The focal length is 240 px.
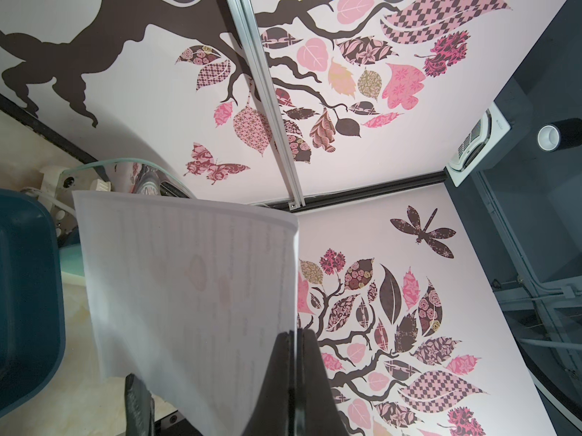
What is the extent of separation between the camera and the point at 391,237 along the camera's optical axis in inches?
32.64

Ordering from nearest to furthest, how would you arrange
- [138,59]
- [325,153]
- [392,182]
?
1. [138,59]
2. [325,153]
3. [392,182]

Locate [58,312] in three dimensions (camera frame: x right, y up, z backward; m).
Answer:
(-0.337, -0.127, -0.358)

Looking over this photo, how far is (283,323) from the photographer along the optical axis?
10.2cm

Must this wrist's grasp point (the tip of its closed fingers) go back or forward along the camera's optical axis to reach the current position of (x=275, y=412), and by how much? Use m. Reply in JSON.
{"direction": "back", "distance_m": 0.037}

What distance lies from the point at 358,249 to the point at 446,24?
591 millimetres

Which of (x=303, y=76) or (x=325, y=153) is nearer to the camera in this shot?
(x=303, y=76)

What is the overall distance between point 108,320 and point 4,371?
1.112 ft

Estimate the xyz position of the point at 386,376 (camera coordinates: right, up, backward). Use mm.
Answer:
(270, -418, -704)

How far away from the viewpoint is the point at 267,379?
69 mm

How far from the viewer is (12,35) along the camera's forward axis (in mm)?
343

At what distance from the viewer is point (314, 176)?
78.4 centimetres

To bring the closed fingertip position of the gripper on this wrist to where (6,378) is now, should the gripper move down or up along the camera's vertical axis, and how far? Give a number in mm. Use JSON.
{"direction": "down", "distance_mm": 151}

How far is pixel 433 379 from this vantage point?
0.686 metres

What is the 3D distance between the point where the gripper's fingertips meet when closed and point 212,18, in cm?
44.4

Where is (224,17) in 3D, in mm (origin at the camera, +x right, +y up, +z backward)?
(-102, 289, -364)

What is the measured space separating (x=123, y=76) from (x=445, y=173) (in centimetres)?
97.0

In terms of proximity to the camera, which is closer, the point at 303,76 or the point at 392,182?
the point at 303,76

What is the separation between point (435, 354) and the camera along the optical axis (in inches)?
27.68

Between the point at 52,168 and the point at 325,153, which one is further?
the point at 325,153

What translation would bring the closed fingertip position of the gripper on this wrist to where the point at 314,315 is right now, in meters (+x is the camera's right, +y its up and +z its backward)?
(0.076, -0.240, -0.688)

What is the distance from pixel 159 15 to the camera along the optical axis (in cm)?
35.1

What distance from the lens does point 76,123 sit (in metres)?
0.491

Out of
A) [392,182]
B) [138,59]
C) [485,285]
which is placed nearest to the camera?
[138,59]

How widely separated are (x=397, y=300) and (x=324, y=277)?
0.233 meters

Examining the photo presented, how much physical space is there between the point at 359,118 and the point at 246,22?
13.04 inches
